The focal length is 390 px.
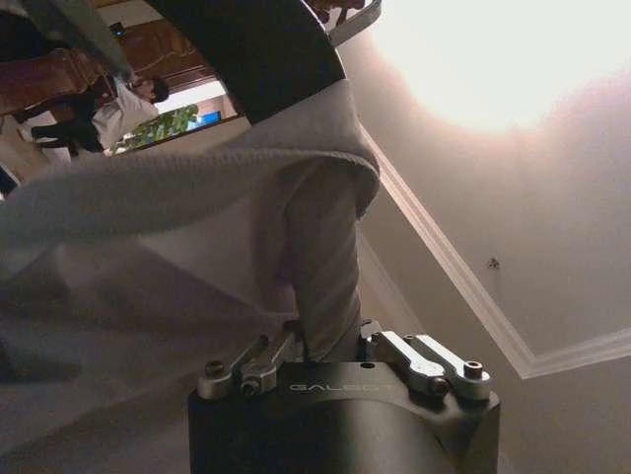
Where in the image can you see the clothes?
(197,207)

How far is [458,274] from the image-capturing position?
96.53 inches

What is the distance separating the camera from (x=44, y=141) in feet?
10.718
